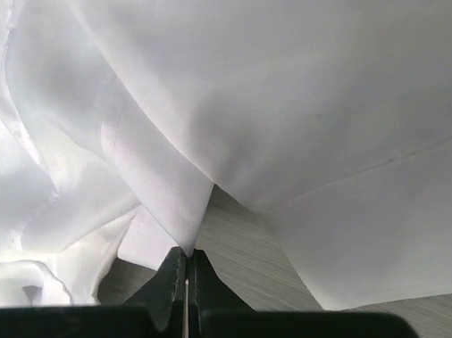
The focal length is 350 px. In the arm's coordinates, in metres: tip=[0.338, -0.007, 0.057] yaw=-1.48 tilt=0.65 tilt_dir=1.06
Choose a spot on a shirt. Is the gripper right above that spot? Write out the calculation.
Shirt: pixel (175, 205)
Going straight down, the gripper lands at: (238, 209)
Error right in the picture ≈ -0.015 m
Error up in the picture ≈ 0.015 m
Picture right, in the arm's axes = (cos(yaw), sin(yaw)) = (cos(-1.48), sin(-1.48)) = (0.091, -0.996)
Picture up, in the arm's axes = (-sin(yaw), cos(yaw)) = (0.996, 0.091)
Move = error right · picture right + error up · picture up = -0.015 · (0.091, -0.996) + 0.015 · (0.996, 0.091) = (0.014, 0.016) m
Goal = tip + move = (0.338, -0.007) + (0.014, 0.016) = (0.352, 0.009) m
Distance to move = √(0.014² + 0.016²) = 0.021 m
Lined up (within 0.02 m)? 0.021 ≥ 0.02, so no
